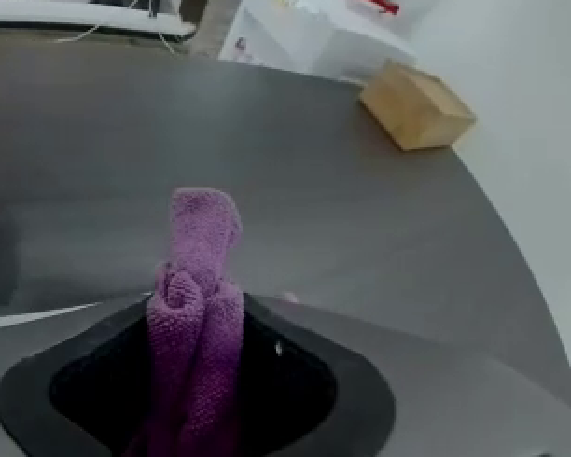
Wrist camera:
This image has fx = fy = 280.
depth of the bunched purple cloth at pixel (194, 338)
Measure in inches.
3.4 in

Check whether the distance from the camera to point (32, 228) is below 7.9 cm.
no

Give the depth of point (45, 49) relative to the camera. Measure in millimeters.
164 mm

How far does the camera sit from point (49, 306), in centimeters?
11.1 cm

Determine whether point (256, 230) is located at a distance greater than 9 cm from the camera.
yes

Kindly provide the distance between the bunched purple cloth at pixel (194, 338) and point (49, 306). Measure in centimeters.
9.0 cm

